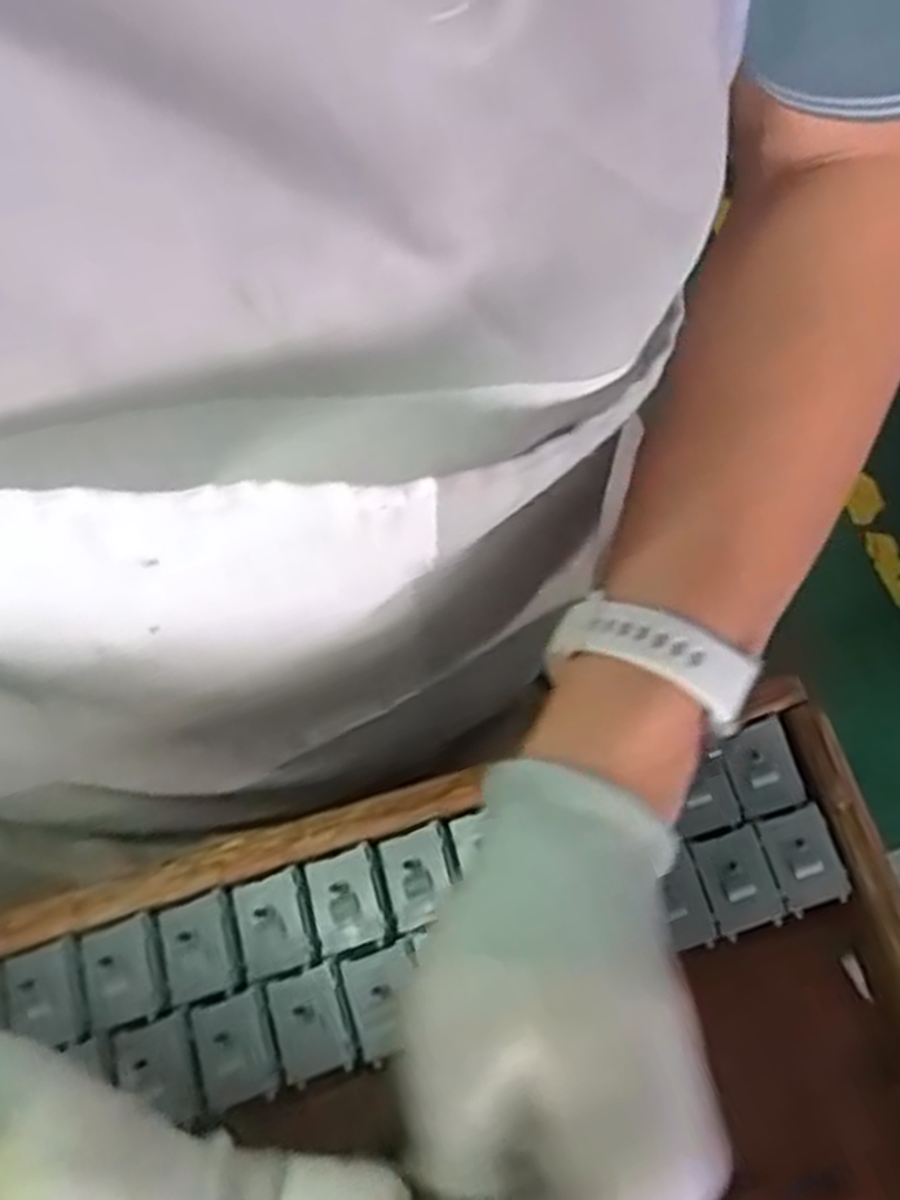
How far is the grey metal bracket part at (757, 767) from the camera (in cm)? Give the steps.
Endpoints: (743, 725), (778, 815)
Real size ≈ 3.2 cm
Size in pixels = √((778 - 743)² + (815 - 725)²) = 97 px
Focal length ≈ 1070 px
Distance from the camera = focal length × real size / size in pixels = 1070 × 3.2 / 97 = 35.3 cm
